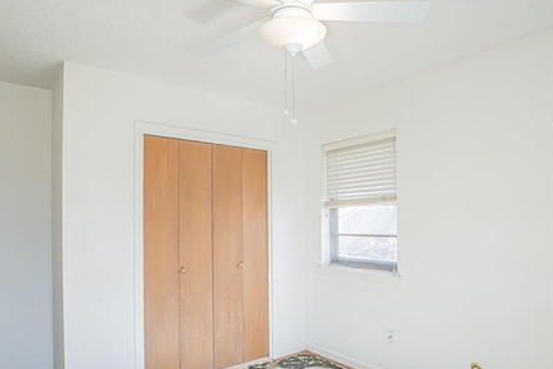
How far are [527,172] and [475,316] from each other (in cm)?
99

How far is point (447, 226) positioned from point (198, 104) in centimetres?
220

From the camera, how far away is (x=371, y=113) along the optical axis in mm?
3386

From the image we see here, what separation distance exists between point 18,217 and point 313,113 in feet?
8.85

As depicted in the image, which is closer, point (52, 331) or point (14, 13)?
point (14, 13)

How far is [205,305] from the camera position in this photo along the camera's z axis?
3.35m

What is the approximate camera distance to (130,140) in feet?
10.2

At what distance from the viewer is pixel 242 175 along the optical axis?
3.66 m

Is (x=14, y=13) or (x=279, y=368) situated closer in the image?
(x=14, y=13)

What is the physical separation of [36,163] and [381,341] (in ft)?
10.4

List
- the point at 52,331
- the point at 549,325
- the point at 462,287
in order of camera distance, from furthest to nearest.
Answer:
the point at 52,331 > the point at 462,287 > the point at 549,325

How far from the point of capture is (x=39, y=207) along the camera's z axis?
3.39 meters

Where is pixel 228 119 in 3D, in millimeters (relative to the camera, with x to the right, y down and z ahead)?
(-415, -562, 3616)

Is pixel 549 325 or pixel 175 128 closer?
pixel 549 325

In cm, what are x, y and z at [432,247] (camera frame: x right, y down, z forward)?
(114, 46, 284)

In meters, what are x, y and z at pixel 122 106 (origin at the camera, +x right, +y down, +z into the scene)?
(-1.13, -0.56, 3.09)

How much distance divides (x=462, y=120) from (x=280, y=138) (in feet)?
5.66

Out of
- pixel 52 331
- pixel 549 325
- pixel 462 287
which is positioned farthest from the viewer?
pixel 52 331

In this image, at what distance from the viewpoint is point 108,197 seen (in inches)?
117

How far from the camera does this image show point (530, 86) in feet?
7.80

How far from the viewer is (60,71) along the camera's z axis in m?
3.00

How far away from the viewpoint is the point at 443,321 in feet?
8.95

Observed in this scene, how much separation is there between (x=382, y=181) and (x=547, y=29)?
1473 millimetres
